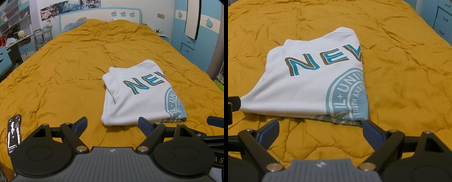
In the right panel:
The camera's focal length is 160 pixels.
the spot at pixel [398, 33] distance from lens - 24 in.
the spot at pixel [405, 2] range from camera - 41 in.
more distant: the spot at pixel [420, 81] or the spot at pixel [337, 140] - The spot at pixel [420, 81].
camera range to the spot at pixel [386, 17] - 29 in.
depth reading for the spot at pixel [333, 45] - 18 in.
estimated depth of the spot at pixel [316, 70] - 14 in.
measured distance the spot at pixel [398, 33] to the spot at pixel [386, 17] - 7 in.
